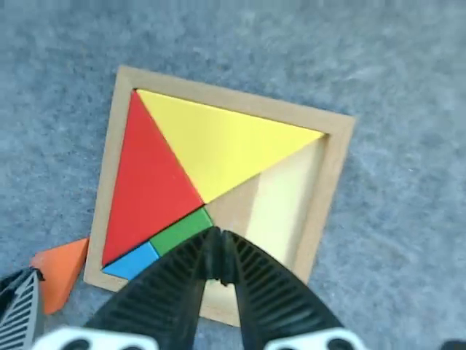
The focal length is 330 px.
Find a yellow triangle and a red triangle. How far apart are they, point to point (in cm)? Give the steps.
Yellow triangle: pixel (222, 147), depth ≈ 16.4 cm
Red triangle: pixel (154, 192), depth ≈ 17.2 cm
Gap in the image plane ≈ 4.3 cm
Depth gap = 17.2 − 16.4 = 0.8 cm
Total distance = √(gap in the image plane² + depth gap²) = √(4.3² + 0.8²) = 4.4 cm
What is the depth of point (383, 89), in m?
0.160
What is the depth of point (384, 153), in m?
0.164
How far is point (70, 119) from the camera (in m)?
0.183
